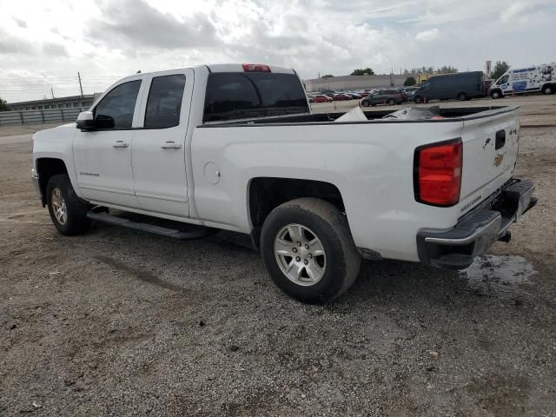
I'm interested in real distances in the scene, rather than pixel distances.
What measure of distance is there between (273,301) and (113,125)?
8.55ft

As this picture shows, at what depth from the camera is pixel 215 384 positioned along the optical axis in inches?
109

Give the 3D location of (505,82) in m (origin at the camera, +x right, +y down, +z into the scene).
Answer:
(15.76, -8.77, 32.34)

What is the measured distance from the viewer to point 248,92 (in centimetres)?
468

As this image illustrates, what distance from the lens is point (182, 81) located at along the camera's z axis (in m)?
4.29

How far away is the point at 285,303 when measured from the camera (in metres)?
3.77

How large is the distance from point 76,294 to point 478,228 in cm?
336

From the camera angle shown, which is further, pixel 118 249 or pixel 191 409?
pixel 118 249

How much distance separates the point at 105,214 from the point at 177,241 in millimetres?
921

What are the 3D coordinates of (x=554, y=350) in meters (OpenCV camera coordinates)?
(1.72, 0.88, 2.90)

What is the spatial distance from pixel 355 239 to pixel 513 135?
5.62 feet

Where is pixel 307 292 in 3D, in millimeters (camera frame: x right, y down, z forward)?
(223, 642, 3568)

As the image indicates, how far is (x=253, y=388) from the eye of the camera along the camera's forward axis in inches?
107

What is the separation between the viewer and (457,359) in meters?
2.89

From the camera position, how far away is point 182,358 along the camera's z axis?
3068 mm

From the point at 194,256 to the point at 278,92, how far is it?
199 cm

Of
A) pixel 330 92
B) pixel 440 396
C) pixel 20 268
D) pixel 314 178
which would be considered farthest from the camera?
pixel 330 92

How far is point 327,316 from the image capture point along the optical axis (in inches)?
138

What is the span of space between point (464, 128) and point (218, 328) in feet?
7.11

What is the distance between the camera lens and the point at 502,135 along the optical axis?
11.4 ft

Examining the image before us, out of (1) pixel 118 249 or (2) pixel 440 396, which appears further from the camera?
(1) pixel 118 249

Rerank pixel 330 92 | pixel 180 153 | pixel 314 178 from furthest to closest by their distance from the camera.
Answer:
pixel 330 92 → pixel 180 153 → pixel 314 178

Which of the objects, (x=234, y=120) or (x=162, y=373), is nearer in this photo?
(x=162, y=373)
